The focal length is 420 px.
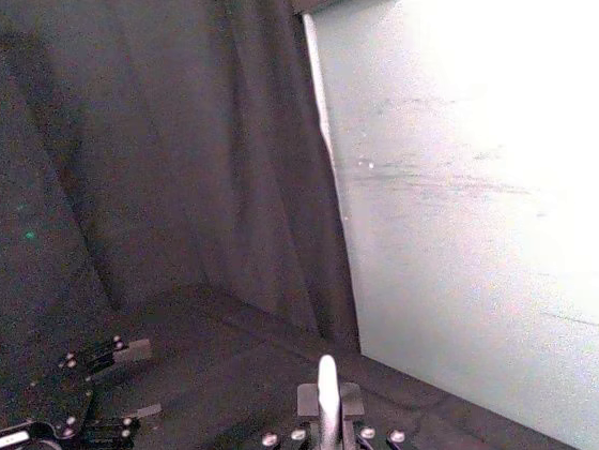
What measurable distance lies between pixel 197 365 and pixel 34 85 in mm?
504

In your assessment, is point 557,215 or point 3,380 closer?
point 557,215

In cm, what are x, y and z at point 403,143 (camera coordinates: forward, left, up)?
(74.2, -18.3, 14.3)

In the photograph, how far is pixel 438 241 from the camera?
2.455 ft

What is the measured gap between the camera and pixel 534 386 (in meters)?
0.692

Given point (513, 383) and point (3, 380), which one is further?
point (513, 383)

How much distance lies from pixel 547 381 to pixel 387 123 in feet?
1.666

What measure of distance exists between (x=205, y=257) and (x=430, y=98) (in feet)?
1.719

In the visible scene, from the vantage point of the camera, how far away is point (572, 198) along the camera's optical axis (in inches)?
22.37

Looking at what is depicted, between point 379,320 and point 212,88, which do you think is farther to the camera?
point 379,320

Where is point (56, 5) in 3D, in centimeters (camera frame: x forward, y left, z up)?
(66.2, 37.9, 34.1)

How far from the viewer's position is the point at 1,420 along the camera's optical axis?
324 millimetres

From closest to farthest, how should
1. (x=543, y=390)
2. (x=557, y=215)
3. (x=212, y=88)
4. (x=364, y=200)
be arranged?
1. (x=557, y=215)
2. (x=543, y=390)
3. (x=212, y=88)
4. (x=364, y=200)

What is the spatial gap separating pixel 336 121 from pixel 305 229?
0.229 metres

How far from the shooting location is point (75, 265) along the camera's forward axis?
0.747 metres

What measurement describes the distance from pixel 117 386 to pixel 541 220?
25.27 inches

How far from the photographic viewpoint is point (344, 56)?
777mm

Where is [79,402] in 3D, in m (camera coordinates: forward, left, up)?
(0.339, 0.180, -0.145)

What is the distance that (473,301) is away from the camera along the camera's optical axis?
73.0cm

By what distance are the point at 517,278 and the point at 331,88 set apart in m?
0.479

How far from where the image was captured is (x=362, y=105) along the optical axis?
2.573 feet

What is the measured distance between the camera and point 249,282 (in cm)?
90.4

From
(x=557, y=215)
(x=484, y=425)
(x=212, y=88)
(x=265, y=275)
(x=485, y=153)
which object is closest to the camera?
(x=484, y=425)
